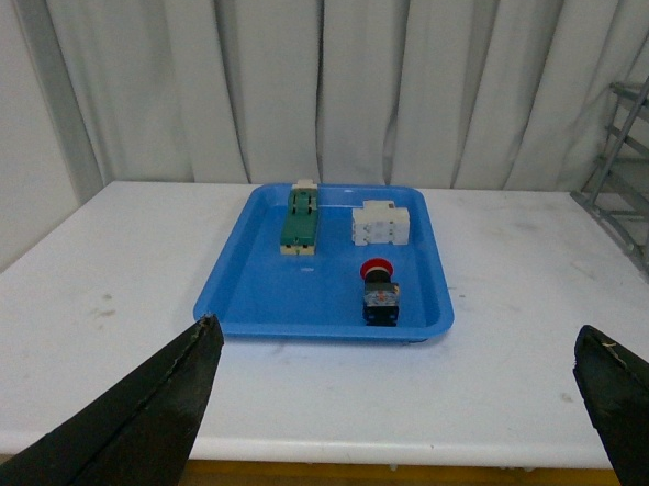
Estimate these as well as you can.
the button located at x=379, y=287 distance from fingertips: 14.4 inches
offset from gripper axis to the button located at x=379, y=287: 0.9 inches to the right and 8.6 inches down
